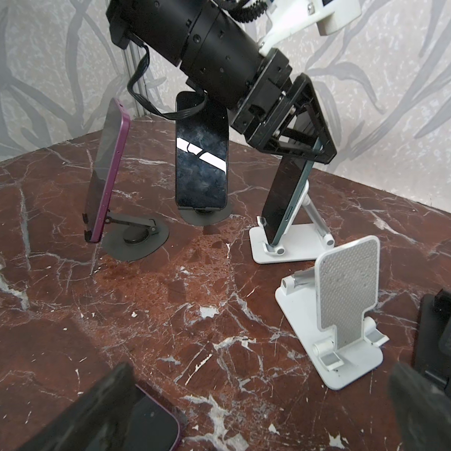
Of the two, the purple phone at pixel x=118, y=120 and the black stand at pixel x=135, y=237, the one nearest the camera is the purple phone.
The width of the dark phone at pixel x=201, y=131 is 7.0cm.
